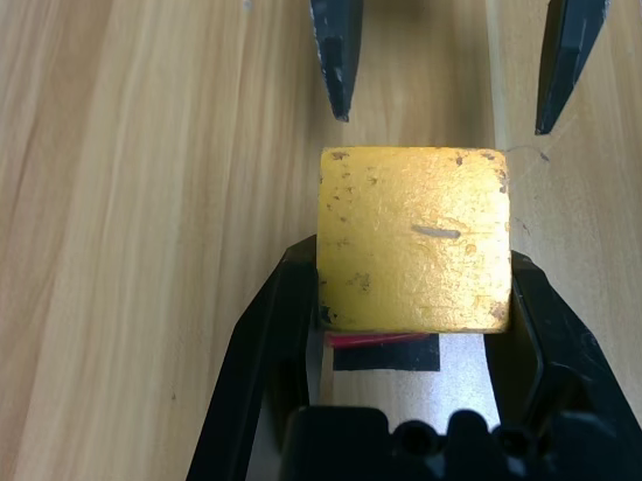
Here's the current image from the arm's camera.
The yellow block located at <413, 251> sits ten centimetres from the camera.
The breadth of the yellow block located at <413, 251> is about four centimetres.
